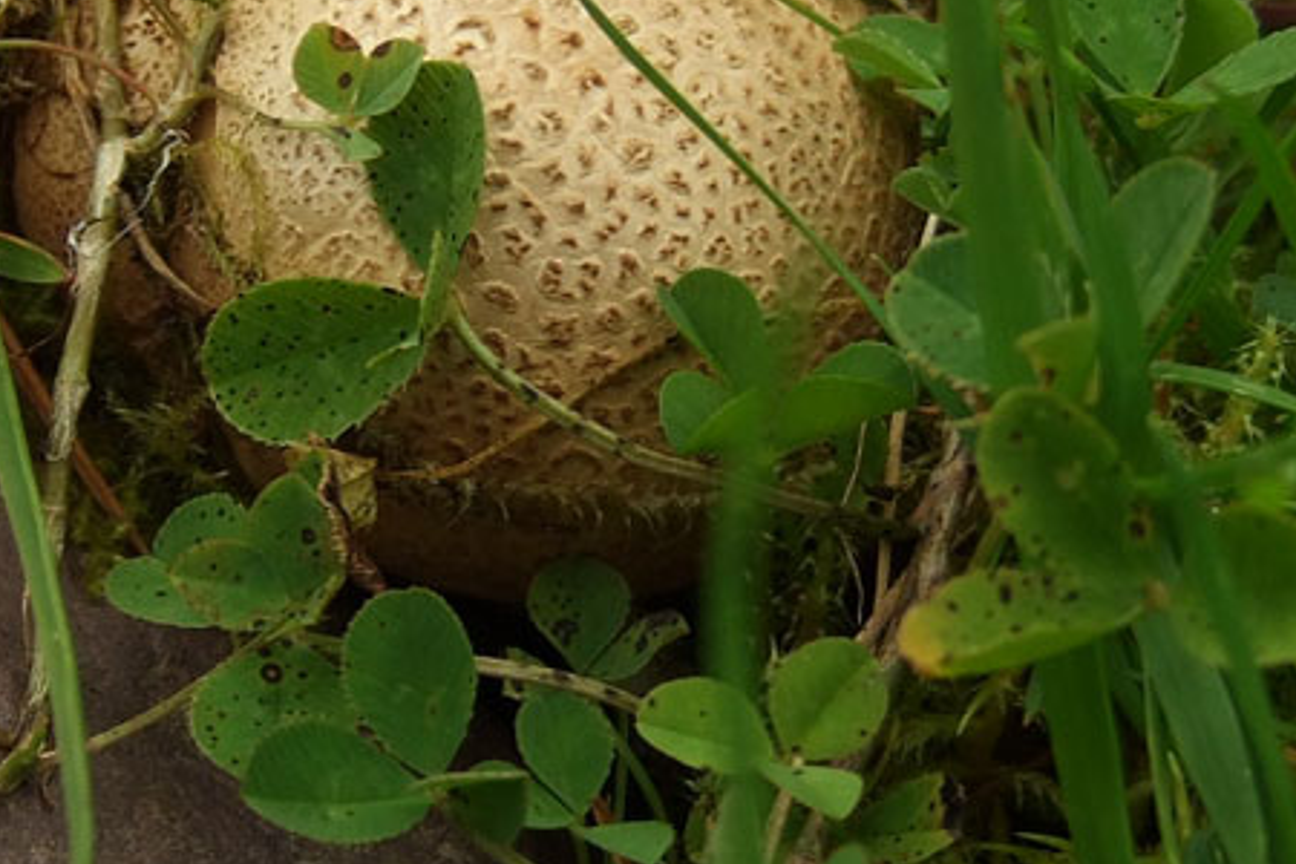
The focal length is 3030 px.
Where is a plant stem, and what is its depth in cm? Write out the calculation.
Position in the image: (643, 453)
Endpoints: (447, 321), (908, 534)
Apparent size = √((908 − 447)² + (534 − 321)²) = 508 px
Physical size ≈ 3.7 cm
Distance from the camera = focal length × physical size / apparent size = 3030 × 3.7 / 508 = 22.1 cm
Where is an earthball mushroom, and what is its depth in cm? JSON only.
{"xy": [557, 148], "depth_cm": 22.8}
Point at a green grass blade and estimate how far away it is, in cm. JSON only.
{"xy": [997, 326], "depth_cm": 19.3}
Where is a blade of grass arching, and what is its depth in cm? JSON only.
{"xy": [33, 548], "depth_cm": 20.5}
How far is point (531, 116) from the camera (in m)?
0.229
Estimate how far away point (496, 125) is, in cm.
22.8
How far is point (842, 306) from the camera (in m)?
0.236
